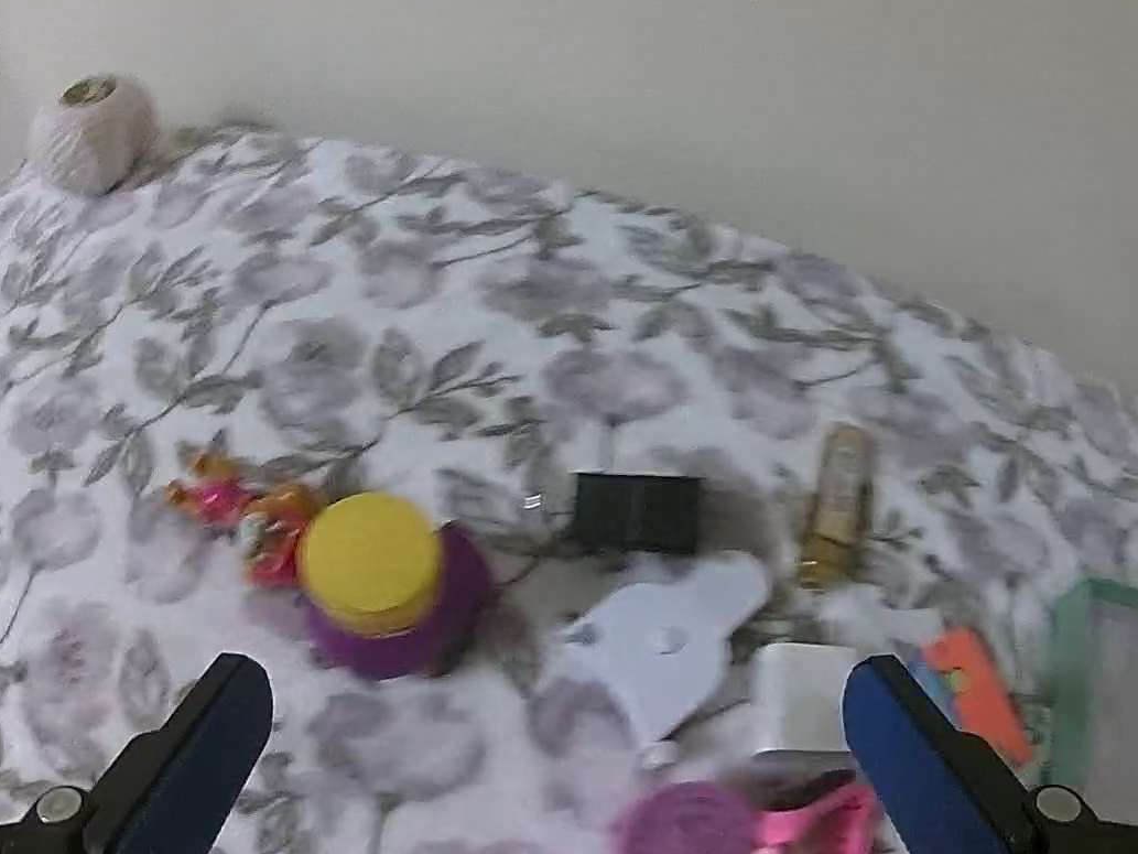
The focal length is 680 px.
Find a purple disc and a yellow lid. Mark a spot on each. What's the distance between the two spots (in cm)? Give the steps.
Purple disc: at (681, 840), depth ≈ 19.4 cm
Yellow lid: at (369, 557), depth ≈ 20.8 cm
Gap across the image ≈ 13.7 cm
Depth gap = 20.8 - 19.4 = 1.4 cm
Distance = sqrt(gap across the image^2 + depth gap^2) = sqrt(13.7^2 + 1.4^2) = 13.8 cm
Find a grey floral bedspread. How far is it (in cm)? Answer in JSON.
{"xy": [381, 363], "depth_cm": 33.1}
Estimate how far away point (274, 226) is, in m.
0.40
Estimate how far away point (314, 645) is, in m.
0.25
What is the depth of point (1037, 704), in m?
0.24
